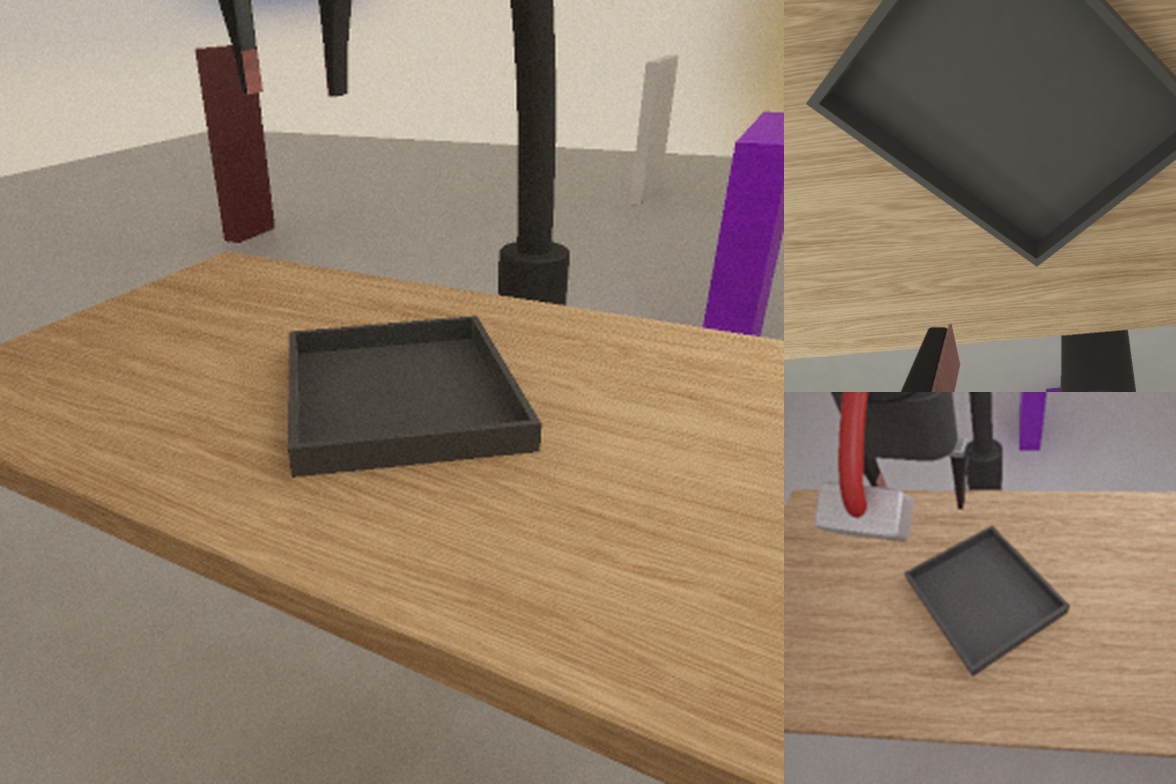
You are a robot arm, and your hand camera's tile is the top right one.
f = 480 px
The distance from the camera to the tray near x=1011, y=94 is 34.9 centimeters.
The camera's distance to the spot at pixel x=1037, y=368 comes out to 150.9 centimeters.
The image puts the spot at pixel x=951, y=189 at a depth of 39.1 centimeters.
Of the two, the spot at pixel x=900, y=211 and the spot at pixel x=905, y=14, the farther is the spot at pixel x=900, y=211.
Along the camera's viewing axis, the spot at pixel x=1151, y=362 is 143.0 centimeters out.
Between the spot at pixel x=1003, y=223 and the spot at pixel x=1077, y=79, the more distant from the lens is the spot at pixel x=1003, y=223.
